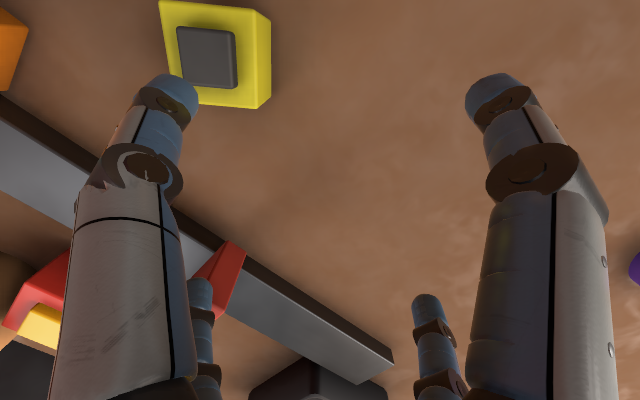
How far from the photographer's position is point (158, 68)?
175mm

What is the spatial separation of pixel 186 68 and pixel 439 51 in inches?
5.89

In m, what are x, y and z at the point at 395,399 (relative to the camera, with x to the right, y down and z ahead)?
(0.107, 0.283, 0.377)

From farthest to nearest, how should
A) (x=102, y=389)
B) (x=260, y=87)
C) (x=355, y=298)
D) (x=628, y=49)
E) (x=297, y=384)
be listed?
(x=297, y=384), (x=355, y=298), (x=628, y=49), (x=260, y=87), (x=102, y=389)

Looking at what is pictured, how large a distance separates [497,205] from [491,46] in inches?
6.33

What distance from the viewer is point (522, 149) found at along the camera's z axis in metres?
0.064

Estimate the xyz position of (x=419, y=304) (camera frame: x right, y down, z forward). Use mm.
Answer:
(60, 63, 160)

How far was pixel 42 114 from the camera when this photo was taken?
0.621 feet

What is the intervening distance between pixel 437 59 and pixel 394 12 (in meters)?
0.040

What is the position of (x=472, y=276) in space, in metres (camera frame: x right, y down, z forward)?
(0.151, 0.076, 0.262)

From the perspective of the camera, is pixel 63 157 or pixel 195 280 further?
pixel 63 157

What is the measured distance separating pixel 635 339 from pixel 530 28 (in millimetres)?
387

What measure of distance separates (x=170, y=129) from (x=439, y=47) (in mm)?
168

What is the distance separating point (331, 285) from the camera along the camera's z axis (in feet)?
0.883

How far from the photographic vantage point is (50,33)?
6.51 inches

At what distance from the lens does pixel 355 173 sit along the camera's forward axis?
21.0 cm

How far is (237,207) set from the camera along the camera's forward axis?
0.740 feet

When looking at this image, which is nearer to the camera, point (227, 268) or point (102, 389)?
point (102, 389)

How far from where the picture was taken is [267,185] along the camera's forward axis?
215mm

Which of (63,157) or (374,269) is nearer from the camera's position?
(63,157)

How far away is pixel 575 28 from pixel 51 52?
1.080ft

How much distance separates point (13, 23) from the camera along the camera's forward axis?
15.6cm

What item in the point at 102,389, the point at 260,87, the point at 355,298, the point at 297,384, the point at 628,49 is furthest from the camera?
the point at 297,384
